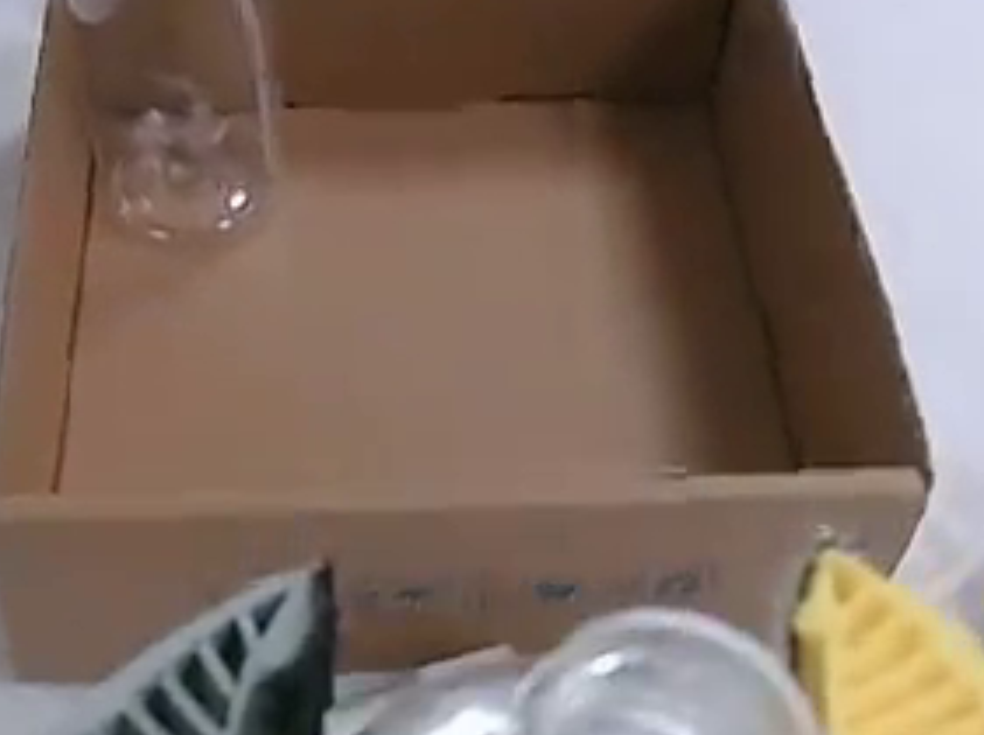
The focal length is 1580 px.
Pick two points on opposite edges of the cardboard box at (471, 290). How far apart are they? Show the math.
Physical size ≈ 15.6 cm
Edge pixels: (7, 307), (875, 276)
Size in the image = √((875 - 7)² + (307 - 276)²) = 869 px
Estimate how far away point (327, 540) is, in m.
0.25
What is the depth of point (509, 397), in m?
0.33
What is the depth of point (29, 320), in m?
0.29
